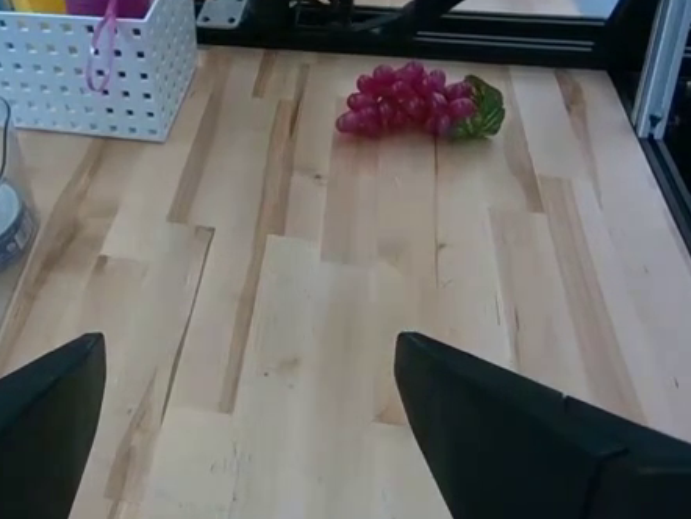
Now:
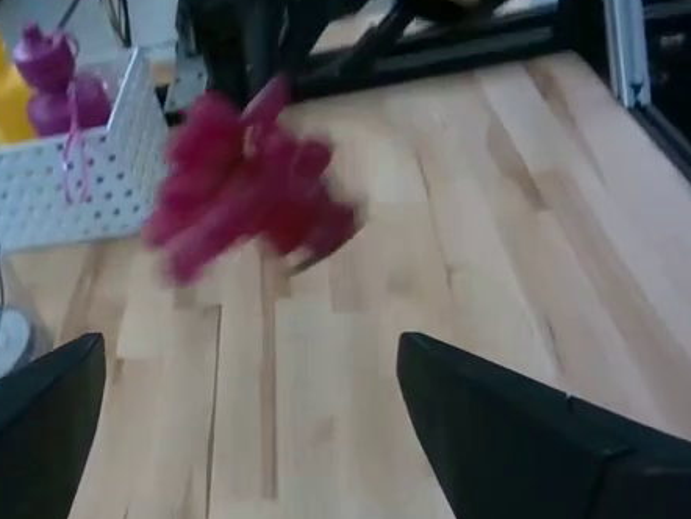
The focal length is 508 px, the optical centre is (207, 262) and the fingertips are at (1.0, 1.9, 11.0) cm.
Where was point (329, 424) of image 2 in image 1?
[296, 358]
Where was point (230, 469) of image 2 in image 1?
[192, 380]
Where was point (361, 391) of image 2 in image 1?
[333, 336]
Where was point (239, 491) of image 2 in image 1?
[197, 401]
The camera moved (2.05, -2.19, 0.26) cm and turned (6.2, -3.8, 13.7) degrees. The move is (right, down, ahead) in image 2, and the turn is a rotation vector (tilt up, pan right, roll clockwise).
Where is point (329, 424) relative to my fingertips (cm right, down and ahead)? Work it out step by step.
In image 1: (296, 358)
Lens distortion: small
With the camera's turn undone = (296, 358) rotated by (-6.2, 3.8, -13.7) degrees = (361, 389)
Parallax in y = 389 - 424 = -35 px
Pixels from centre = 389 - 262 = 127 px
Depth = (focal length * move down - pixels from centre * move ahead) / parallax = (508 * (-2.19) - 127 * 0.26) / (-35) = (-1112.52 - 33.02) / (-35) = -1145.54 / (-35) = 32.7 cm
Right of the camera = (x - centre x) * depth / focal length = (329 - 207) * 32.7 / 508 = 7.9 cm
Down from the camera = (y - centre y) * depth / focal length = (424 - 262) * 32.7 / 508 = 10.4 cm
Offset = (right, down, depth) - fingertips = (7.9, 10.4, 32.7) - (1.0, 1.9, 11.0) = (6.9, 8.5, 21.7) cm
Between the fingers? no
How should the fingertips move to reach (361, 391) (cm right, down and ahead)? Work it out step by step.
In image 1: (333, 336)
Lens distortion: small
With the camera's turn undone = (333, 336) rotated by (-6.2, 3.8, -13.7) degrees = (393, 357)
Parallax in y = 357 - 391 = -34 px
Pixels from centre = 357 - 262 = 95 px
Depth = (focal length * move down - pixels from centre * move ahead) / parallax = (508 * (-2.19) - 95 * 0.26) / (-34) = (-1112.52 - 24.7) / (-34) = -1137.22 / (-34) = 33.4 cm
Right of the camera = (x - centre x) * depth / focal length = (361 - 207) * 33.4 / 508 = 10.1 cm
Down from the camera = (y - centre y) * depth / focal length = (391 - 262) * 33.4 / 508 = 8.5 cm
Offset = (right, down, depth) - fingertips = (10.1, 8.5, 33.4) - (1.0, 1.9, 11.0) = (9.1, 6.6, 22.4) cm
Between the fingers? no
